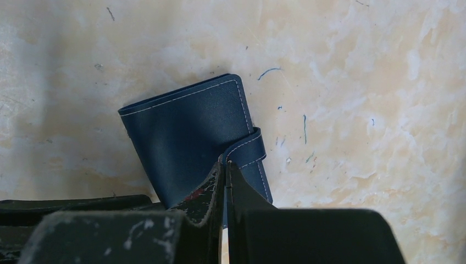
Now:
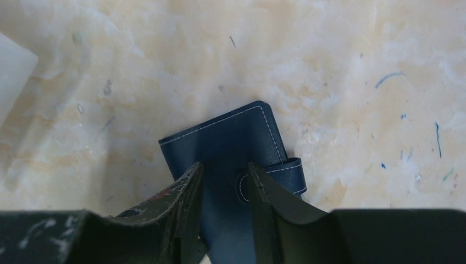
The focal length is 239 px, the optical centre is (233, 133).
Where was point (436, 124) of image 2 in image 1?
[304, 115]
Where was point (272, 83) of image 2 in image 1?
[157, 66]
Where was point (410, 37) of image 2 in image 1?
[289, 36]
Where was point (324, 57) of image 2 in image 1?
[212, 45]
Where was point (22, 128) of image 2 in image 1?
out of view
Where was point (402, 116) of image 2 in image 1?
[279, 108]
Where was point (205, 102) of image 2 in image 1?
[79, 81]
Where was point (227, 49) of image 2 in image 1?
[104, 22]
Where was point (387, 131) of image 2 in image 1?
[266, 120]
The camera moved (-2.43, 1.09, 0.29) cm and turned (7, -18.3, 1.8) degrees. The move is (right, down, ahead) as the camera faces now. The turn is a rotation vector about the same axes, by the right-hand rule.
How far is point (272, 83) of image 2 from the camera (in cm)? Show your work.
Same point in image 1: (157, 66)
Lens distortion: small
With the camera's turn undone = (157, 66) rotated by (-7, 18.3, -1.8) degrees = (235, 100)
Shift in x = 235 - 272 = -37 px
Pixels from centre = 235 - 233 = 2 px
Depth = (focal length · move right - pixels from centre · move ahead) / shift = (239 · (-2.43) - 2 · 0.29) / (-37) = (-580.77 - 0.58) / (-37) = -581.35 / (-37) = 15.7 cm
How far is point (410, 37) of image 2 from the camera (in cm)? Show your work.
Same point in image 1: (289, 36)
Lens distortion: small
With the camera's turn undone = (289, 36) rotated by (-7, 18.3, -1.8) degrees = (371, 55)
Shift in x = 371 - 410 = -39 px
Pixels from centre = 371 - 233 = 138 px
Depth = (focal length · move right - pixels from centre · move ahead) / shift = (239 · (-2.43) - 138 · 0.29) / (-39) = (-580.77 - 40.02) / (-39) = -620.79 / (-39) = 15.9 cm
